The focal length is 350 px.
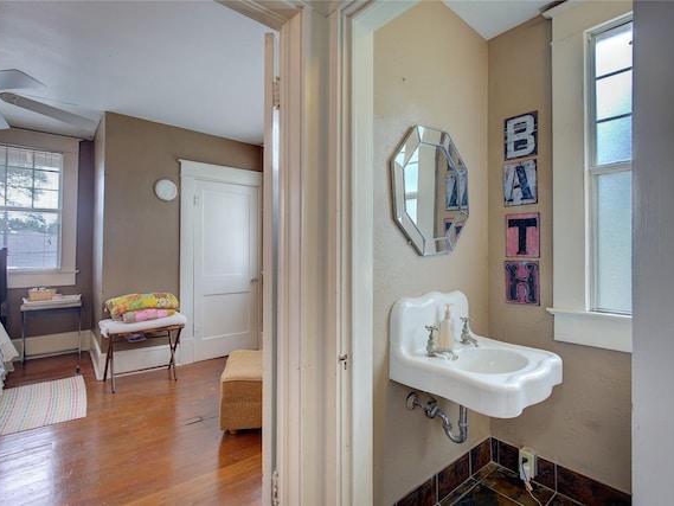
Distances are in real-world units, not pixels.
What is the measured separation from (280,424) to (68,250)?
12.9ft

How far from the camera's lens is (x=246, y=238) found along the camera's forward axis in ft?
13.3

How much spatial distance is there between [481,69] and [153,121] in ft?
10.0

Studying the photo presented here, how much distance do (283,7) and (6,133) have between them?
13.6 ft

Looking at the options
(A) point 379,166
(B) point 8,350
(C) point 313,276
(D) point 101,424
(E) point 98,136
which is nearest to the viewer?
(C) point 313,276

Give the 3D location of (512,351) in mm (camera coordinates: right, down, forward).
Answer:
(740, 415, 1437)

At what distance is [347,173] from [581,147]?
45.4 inches

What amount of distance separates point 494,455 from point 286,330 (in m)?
1.47

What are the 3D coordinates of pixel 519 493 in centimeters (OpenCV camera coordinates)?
(85, 112, 158)

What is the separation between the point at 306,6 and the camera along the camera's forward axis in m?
1.07

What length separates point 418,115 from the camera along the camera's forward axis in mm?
1491

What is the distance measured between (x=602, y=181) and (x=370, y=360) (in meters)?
1.30

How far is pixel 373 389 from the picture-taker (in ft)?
4.24

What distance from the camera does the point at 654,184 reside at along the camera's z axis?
349mm

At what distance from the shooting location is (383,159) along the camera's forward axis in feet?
4.38

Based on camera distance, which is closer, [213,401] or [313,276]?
[313,276]

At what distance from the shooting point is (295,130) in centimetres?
110

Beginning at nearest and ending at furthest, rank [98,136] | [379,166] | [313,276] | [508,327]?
1. [313,276]
2. [379,166]
3. [508,327]
4. [98,136]

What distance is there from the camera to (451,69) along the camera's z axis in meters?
1.66

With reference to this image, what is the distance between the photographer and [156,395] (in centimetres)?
281

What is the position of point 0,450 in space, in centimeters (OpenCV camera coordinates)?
(-194, 114, 205)

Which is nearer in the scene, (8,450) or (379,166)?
(379,166)

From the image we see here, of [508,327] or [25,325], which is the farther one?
[25,325]
